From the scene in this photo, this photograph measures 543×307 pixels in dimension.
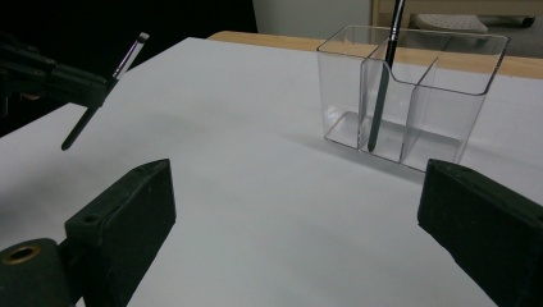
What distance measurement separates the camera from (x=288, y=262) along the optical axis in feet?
0.685

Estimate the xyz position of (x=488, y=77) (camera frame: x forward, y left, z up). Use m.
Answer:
(0.217, -0.171, 0.060)

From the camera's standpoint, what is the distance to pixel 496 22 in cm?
163.4

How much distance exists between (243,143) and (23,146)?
345 millimetres

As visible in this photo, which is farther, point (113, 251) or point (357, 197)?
point (357, 197)

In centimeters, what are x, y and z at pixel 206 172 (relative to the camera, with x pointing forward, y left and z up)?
(29.9, 6.9, -2.0)

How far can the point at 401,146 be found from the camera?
0.244 meters

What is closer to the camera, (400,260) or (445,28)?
(400,260)

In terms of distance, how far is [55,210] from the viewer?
0.296 metres

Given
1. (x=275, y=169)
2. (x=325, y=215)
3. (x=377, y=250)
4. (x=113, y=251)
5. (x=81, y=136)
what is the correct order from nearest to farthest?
1. (x=113, y=251)
2. (x=377, y=250)
3. (x=325, y=215)
4. (x=275, y=169)
5. (x=81, y=136)

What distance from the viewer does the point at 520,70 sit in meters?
0.362

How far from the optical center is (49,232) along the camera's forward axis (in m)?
0.275

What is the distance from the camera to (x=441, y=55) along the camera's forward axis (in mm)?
234

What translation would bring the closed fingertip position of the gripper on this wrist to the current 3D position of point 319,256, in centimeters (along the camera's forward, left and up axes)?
(9.5, -2.8, -7.1)

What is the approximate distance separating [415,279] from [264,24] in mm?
1820

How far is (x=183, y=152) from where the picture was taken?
331 millimetres

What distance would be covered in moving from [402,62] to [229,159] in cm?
19.7

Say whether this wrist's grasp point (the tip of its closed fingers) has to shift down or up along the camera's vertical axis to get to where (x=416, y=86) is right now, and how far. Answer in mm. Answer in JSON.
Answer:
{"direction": "up", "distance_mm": 55}

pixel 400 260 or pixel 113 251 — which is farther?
pixel 400 260

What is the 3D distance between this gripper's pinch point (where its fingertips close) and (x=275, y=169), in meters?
0.171

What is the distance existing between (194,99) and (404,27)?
1.770m

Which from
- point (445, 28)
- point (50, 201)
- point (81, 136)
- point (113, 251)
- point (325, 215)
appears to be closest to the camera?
point (113, 251)

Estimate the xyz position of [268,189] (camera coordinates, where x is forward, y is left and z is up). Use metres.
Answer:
(0.265, 0.002, -0.035)

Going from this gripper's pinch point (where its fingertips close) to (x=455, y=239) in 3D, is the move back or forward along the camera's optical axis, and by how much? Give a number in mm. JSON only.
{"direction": "back", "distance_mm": 32}

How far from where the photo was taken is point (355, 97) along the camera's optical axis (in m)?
0.243

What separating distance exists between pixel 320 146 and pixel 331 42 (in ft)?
0.339

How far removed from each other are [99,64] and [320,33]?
1.140m
